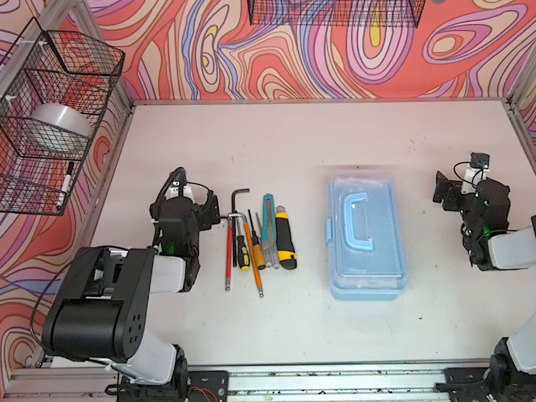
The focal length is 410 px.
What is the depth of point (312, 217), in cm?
98.2
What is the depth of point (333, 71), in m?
1.210
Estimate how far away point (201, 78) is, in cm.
121.6
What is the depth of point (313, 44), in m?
1.142
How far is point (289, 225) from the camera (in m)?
0.966
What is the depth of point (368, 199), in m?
0.877
